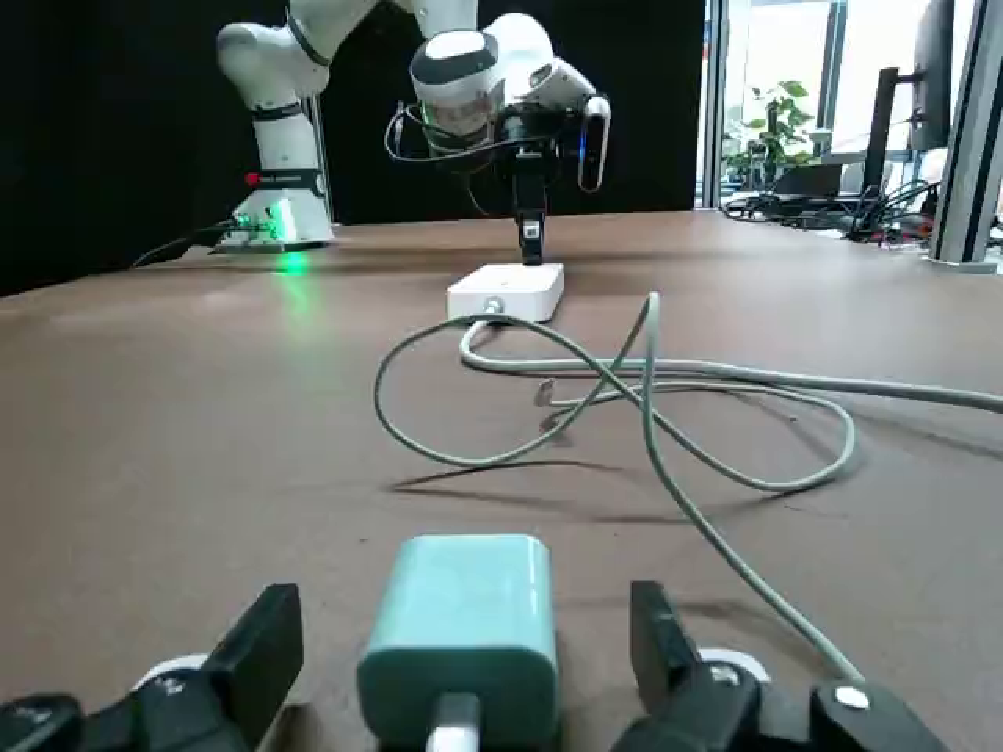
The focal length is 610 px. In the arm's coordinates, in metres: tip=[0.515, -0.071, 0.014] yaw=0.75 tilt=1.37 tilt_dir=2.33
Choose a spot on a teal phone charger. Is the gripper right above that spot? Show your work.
Teal phone charger: pixel (461, 630)
Where the gripper would land: (470, 591)
Error right in the image: about 0.000 m
Error up in the image: about -0.025 m
Image right, in the arm's axes = (cos(yaw), sin(yaw)) = (cos(0.75), sin(0.75)) = (0.732, 0.682)
Image up, in the arm's axes = (-sin(yaw), cos(yaw)) = (-0.682, 0.732)
Move = error right * image right + error up * image up = 0.000 * (0.732, 0.682) + (-0.025) * (-0.682, 0.732) = (0.017, -0.018) m
Target = tip + move = (0.515, -0.071) + (0.017, -0.018) = (0.532, -0.089) m
Distance to move = sqrt(0.017^2 + (-0.018)^2) = 0.025 m
Lined up (within 0.02 m)? 0.025 >= 0.02, so no
